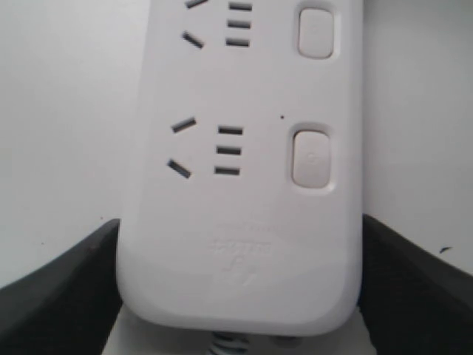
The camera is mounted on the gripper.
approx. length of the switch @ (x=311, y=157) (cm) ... 1.8
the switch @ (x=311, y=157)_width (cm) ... 1.2
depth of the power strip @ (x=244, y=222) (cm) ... 10.4
